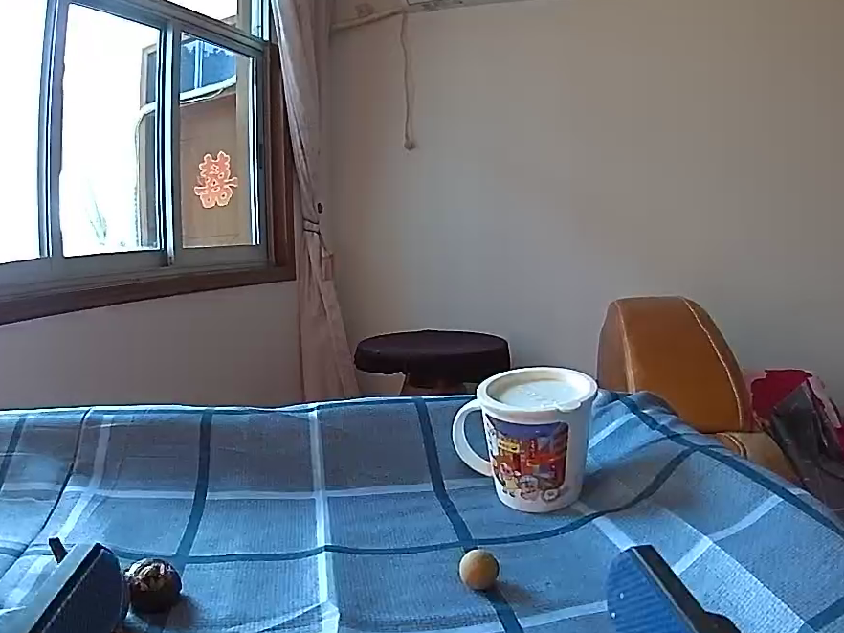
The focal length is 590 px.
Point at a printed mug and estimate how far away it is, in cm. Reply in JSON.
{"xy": [534, 412], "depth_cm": 42.3}
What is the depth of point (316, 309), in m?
2.592
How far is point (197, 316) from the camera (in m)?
2.049
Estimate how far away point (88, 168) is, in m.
1.643
